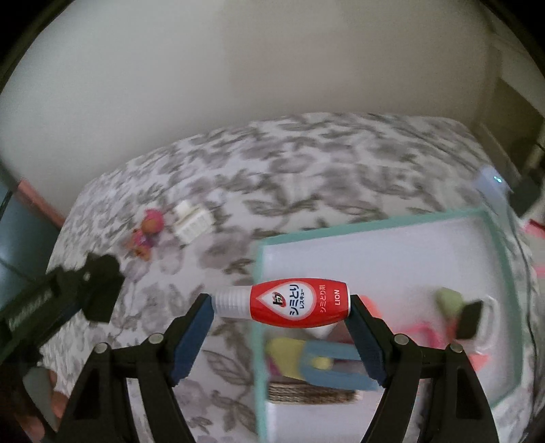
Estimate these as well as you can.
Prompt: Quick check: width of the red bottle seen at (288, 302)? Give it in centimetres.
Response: 2.6 cm.

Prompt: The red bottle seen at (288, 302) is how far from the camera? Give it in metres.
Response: 0.105 m.

